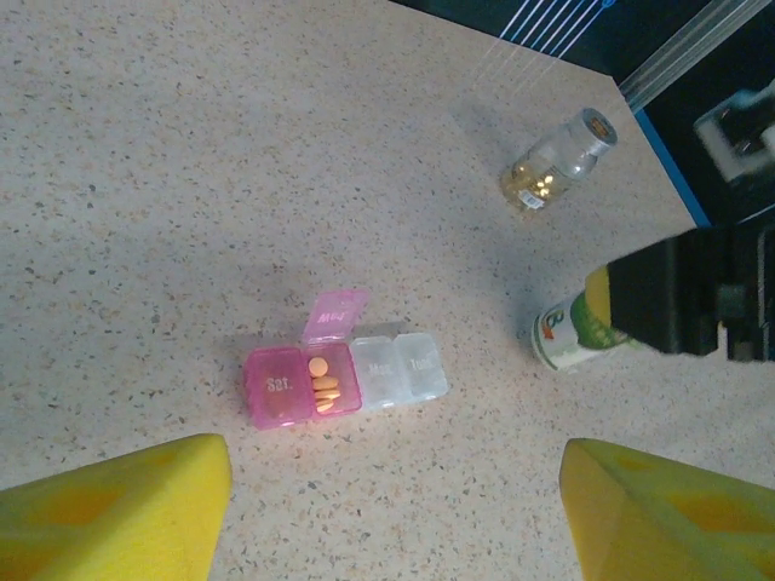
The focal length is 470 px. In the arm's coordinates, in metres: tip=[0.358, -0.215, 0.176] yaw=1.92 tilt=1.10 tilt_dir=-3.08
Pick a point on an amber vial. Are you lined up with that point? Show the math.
Amber vial: pixel (551, 167)
Going straight down, the gripper lands at: (221, 526)
Error right in the image: about 0.205 m
Error up in the image: about 0.277 m
Image right, in the arm's axes = (cos(yaw), sin(yaw)) = (cos(1.92), sin(1.92)) = (-0.342, 0.940)
Image up, in the arm's axes = (-sin(yaw), cos(yaw)) = (-0.940, -0.342)
Move = error right * image right + error up * image up = 0.205 * (-0.342, 0.940) + 0.277 * (-0.940, -0.342) = (-0.330, 0.098) m
Target = tip + move = (0.358, -0.215) + (-0.330, 0.098) = (0.028, -0.117) m
Distance to move = sqrt((-0.330)^2 + 0.098^2) = 0.344 m
Lined up (within 0.02 m)? 0.344 >= 0.02, so no
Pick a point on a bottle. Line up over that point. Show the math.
Bottle: pixel (560, 338)
Going straight down, the gripper lands at: (221, 526)
Error right in the image: about 0.195 m
Error up in the image: about 0.124 m
Image right, in the arm's axes = (cos(yaw), sin(yaw)) = (cos(1.92), sin(1.92)) = (-0.342, 0.940)
Image up, in the arm's axes = (-sin(yaw), cos(yaw)) = (-0.940, -0.342)
Move = error right * image right + error up * image up = 0.195 * (-0.342, 0.940) + 0.124 * (-0.940, -0.342) = (-0.183, 0.141) m
Target = tip + move = (0.358, -0.215) + (-0.183, 0.141) = (0.175, -0.074) m
Distance to move = sqrt((-0.183)^2 + 0.141^2) = 0.231 m
Already lined up (within 0.02 m)? 0.231 >= 0.02, so no
